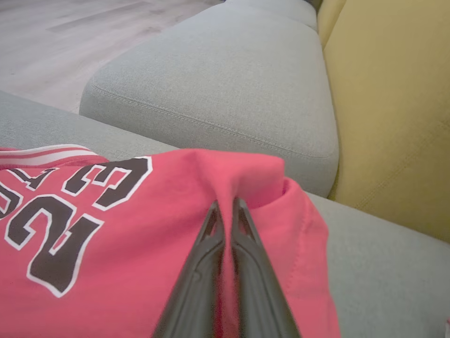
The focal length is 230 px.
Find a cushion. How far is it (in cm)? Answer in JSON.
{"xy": [218, 87], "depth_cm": 47.6}
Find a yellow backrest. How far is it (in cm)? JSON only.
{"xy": [424, 57], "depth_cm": 34.6}
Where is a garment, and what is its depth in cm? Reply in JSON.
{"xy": [62, 228], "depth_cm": 13.8}
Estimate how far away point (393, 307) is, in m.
0.210
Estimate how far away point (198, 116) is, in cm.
43.8
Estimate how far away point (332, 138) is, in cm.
48.1
